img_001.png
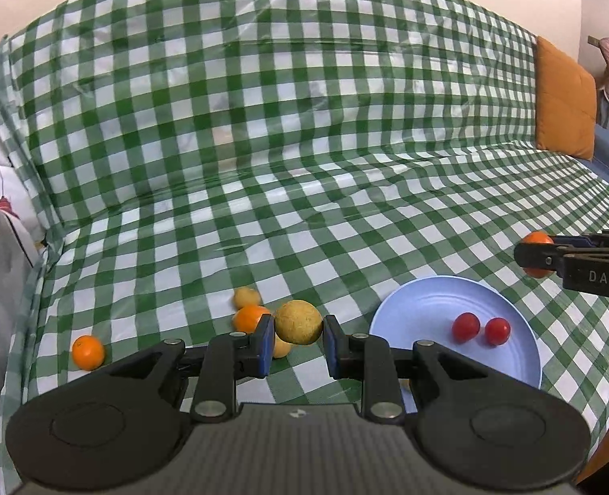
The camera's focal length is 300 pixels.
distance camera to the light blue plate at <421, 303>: 32.3cm
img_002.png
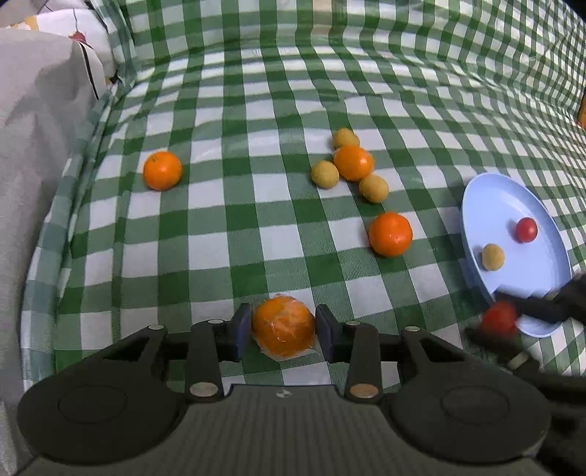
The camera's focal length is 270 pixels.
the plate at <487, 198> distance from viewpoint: 26.0cm
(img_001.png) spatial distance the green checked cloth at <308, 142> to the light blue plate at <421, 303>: 37.2cm
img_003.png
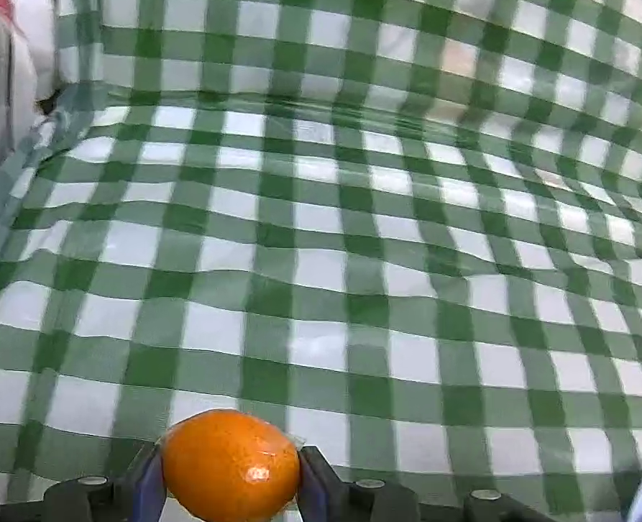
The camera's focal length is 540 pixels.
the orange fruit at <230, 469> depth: 12.5cm
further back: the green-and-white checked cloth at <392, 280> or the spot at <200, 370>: The green-and-white checked cloth at <392, 280>
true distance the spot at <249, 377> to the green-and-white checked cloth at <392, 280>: 12.9cm
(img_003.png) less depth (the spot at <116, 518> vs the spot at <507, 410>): The spot at <116, 518>
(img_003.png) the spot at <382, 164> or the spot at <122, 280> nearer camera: The spot at <122, 280>
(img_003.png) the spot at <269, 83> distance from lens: 46.8cm
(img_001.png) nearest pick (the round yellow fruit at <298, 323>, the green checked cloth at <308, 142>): The round yellow fruit
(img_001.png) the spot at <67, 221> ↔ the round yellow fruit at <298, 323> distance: 50.3cm
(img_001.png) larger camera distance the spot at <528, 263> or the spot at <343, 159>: The spot at <343, 159>
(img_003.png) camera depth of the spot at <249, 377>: 28.5cm
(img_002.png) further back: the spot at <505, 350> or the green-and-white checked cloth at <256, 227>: The green-and-white checked cloth at <256, 227>
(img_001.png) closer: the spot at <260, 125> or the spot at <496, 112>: The spot at <260, 125>
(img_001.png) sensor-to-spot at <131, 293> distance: 32.6cm
